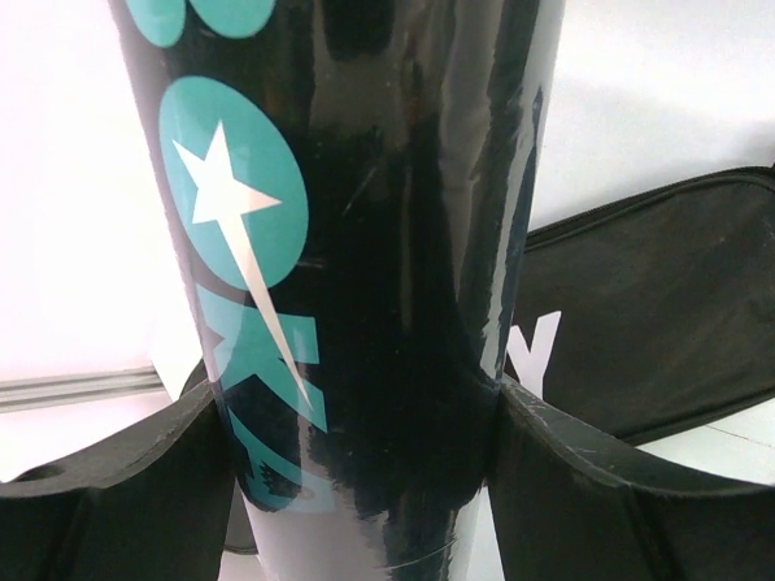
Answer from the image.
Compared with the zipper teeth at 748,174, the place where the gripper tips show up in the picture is lower.
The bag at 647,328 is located 16.0 centimetres from the end effector's fingertips.
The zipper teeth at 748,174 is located 18.5 centimetres from the end effector's fingertips.
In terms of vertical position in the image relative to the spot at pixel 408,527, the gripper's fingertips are further up.
